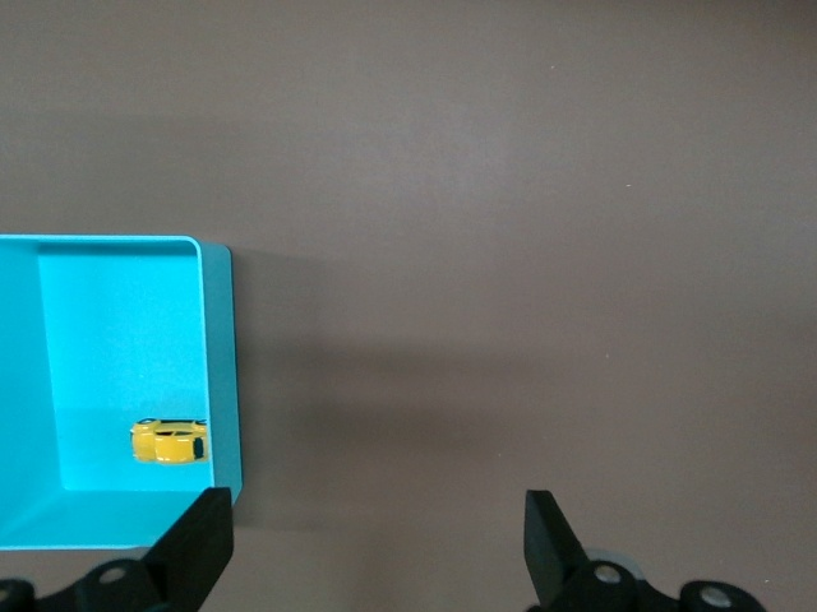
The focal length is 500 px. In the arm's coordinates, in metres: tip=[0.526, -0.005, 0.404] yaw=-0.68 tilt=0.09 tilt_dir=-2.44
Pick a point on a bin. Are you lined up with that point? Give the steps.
Bin: pixel (220, 369)
Where the gripper would land: (409, 304)
Offset right in the image ≈ -0.199 m
Offset up in the image ≈ -0.057 m
Image right, in the arm's axes = (cos(yaw), sin(yaw)) = (cos(-0.68), sin(-0.68)) = (0.778, -0.629)
Image up, in the arm's axes = (-sin(yaw), cos(yaw)) = (0.629, 0.778)
Move = offset right × image right + offset up × image up = -0.199 × (0.778, -0.629) + (-0.057) × (0.629, 0.778) = (-0.191, 0.081) m
New position = tip + move = (0.526, -0.005) + (-0.191, 0.081) = (0.335, 0.076) m
Distance to move = √((-0.191)² + 0.081²) = 0.207 m
Lined up (within 0.02 m)? 0.207 ≥ 0.02, so no
